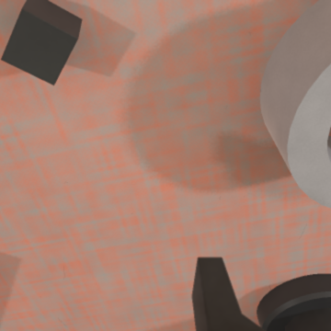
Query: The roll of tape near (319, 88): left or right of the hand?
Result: Going by the photo, right.
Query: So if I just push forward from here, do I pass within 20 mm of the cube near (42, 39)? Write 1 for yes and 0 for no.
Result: 0
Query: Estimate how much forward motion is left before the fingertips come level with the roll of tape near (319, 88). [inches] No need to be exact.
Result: About 3 in.
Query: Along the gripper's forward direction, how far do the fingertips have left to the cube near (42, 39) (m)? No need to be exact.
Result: Approximately 0.11 m.
